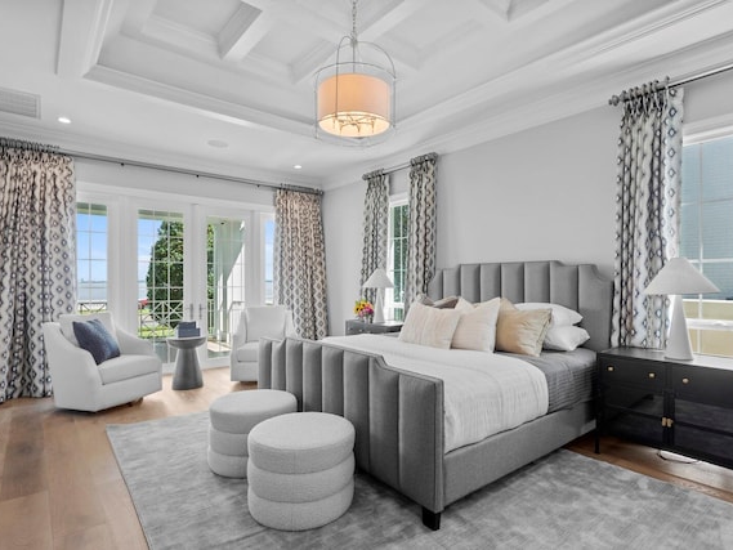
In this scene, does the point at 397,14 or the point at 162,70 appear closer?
the point at 397,14

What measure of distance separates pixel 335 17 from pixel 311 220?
372 centimetres

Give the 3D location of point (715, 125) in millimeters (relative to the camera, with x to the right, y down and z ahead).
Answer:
(2311, -988, 2872)

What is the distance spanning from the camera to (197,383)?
15.6 ft

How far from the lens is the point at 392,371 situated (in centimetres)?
221

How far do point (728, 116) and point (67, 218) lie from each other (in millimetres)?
5738

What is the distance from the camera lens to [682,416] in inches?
100.0

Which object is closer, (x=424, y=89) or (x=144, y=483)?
(x=144, y=483)

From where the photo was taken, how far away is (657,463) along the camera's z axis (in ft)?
9.00

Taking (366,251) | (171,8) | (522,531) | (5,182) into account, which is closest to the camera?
(522,531)

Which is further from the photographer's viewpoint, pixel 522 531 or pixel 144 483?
pixel 144 483

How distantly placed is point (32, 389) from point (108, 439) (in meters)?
1.83

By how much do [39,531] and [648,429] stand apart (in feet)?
10.9

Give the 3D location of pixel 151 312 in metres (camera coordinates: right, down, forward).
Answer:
(-2.60, 0.45, 5.36)

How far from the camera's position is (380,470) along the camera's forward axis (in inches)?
89.9

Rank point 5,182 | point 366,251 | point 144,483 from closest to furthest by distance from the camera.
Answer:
point 144,483
point 5,182
point 366,251

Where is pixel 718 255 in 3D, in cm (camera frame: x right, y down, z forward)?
(239, -13, 294)

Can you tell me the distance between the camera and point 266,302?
6.27m

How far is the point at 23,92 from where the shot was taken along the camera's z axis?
365 cm

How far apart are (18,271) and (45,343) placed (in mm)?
901

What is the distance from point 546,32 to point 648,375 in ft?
7.71

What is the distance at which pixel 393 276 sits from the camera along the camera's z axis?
550cm

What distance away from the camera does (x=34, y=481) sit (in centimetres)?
256
